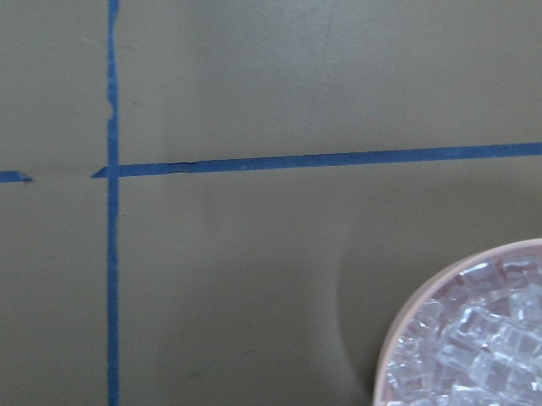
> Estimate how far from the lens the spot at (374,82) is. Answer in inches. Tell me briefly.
Seen from the camera, the spot at (374,82) lies at a depth of 12.6 in.
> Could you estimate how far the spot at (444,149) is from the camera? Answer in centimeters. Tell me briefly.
The spot at (444,149) appears at a camera distance of 31.4 cm.
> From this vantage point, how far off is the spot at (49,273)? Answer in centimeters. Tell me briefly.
The spot at (49,273) sits 33.7 cm from the camera.
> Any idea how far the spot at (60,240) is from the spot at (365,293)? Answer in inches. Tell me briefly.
From the spot at (60,240) to the spot at (365,293) it is 10.3 in.
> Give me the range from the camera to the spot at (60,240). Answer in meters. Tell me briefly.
The spot at (60,240) sits 0.337 m from the camera.
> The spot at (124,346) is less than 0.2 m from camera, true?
no
